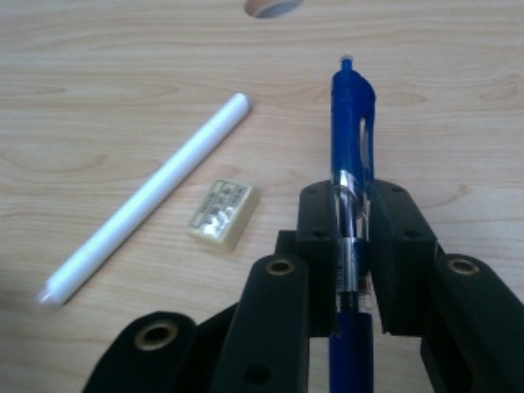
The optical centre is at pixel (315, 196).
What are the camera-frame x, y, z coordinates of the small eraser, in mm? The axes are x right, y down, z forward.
(-43, 7, 168)
